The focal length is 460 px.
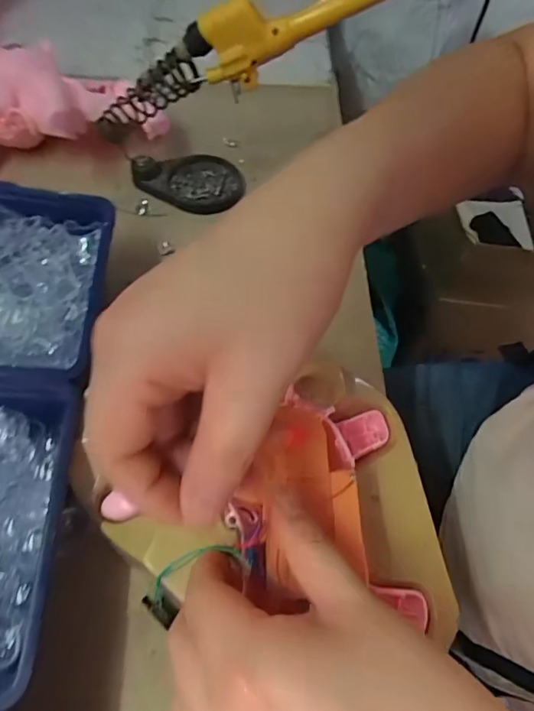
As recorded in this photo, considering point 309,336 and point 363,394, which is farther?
point 363,394

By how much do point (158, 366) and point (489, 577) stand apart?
0.251 m

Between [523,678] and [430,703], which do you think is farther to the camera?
[523,678]

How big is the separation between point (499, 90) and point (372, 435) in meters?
0.198

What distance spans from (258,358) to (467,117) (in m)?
0.193

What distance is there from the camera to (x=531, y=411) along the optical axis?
0.319m

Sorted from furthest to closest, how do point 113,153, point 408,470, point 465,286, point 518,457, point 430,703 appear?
point 465,286 → point 113,153 → point 518,457 → point 408,470 → point 430,703

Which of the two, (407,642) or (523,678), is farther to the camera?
(523,678)

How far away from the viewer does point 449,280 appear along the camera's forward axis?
738mm

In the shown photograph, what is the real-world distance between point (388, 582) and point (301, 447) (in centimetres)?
8.1

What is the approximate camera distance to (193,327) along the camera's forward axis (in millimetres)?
133

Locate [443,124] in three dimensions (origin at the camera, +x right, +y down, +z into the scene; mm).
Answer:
(88, -115, 231)

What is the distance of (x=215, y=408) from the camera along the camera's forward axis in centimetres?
13.9

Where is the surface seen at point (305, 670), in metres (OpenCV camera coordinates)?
(0.011, 0.089, 0.130)

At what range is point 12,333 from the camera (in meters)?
0.280

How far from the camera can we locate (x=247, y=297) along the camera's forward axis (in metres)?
0.138

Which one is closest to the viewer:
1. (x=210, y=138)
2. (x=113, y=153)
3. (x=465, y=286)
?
(x=113, y=153)

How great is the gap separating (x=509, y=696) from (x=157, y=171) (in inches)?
17.59

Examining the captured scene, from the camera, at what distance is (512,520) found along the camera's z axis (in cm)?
27.3

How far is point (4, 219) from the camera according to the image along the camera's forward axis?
0.308 m

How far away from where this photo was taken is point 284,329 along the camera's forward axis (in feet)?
0.455

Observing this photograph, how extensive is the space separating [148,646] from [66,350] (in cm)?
17.0

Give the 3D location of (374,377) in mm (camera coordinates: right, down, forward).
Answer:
(76, 15, 329)
